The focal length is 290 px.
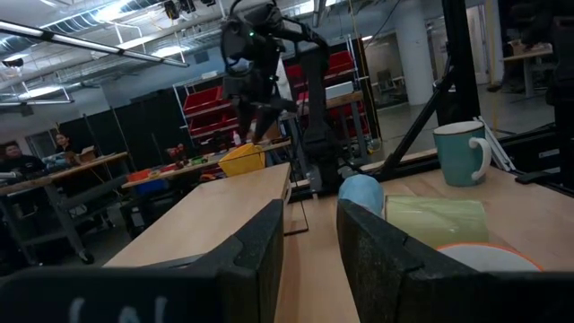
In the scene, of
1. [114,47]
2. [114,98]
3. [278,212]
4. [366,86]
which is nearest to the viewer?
[278,212]

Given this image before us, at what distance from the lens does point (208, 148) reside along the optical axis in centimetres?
337.7

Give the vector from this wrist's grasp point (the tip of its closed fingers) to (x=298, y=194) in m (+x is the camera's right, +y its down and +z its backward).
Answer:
(0.015, 0.061, -0.679)

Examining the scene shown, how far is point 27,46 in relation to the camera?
13.416ft

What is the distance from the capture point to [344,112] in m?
2.864

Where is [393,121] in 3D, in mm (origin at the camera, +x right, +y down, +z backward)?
(1544, -640, -4293)

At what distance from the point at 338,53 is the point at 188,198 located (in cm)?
315.0

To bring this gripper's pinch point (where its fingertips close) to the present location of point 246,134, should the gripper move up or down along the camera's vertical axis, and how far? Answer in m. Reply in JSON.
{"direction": "up", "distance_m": 0.087}

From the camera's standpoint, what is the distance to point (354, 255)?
3.41 inches

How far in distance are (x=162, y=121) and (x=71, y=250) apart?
1873 mm

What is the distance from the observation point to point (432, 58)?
15.220 ft

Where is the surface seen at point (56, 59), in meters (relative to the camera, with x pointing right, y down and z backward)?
(-3.637, -1.647, -4.496)

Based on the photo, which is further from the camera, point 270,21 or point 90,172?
point 90,172

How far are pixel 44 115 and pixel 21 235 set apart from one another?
2338 millimetres

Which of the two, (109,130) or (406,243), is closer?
(406,243)

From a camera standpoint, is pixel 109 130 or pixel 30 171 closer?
pixel 30 171

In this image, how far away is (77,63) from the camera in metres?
4.517

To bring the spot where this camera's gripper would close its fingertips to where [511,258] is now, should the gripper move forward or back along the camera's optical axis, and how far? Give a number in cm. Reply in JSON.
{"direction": "forward", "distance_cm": 11.2}

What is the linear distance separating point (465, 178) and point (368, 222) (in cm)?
61.2

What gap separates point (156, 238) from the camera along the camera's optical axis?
1.140 feet

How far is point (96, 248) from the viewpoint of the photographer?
3.183 meters

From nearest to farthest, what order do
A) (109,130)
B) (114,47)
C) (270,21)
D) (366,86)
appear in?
(270,21) < (366,86) < (109,130) < (114,47)

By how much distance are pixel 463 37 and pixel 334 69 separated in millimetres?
2658

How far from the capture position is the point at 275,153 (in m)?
2.530

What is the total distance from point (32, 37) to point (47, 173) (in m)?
1.628

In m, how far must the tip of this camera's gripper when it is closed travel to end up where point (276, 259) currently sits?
0.030

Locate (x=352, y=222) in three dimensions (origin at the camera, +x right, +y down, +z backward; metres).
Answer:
(0.019, 0.017, -0.088)
